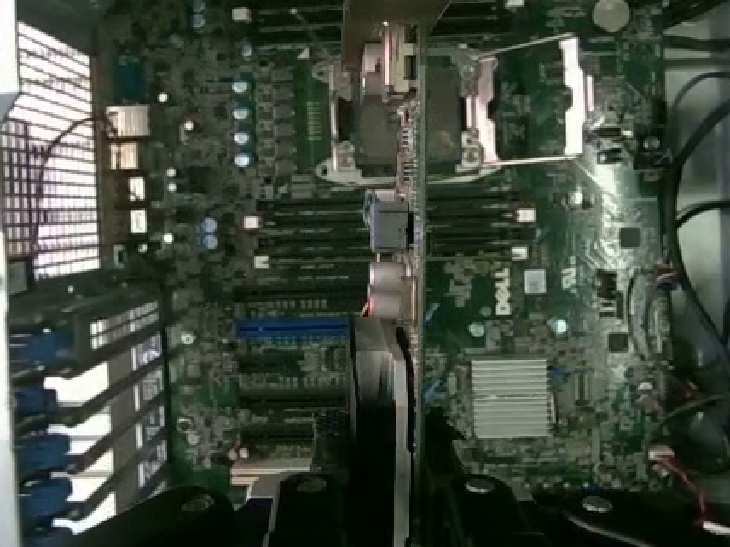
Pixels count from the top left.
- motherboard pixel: 560,307
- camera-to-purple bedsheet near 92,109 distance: Not in the image
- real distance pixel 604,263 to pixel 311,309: 17 cm
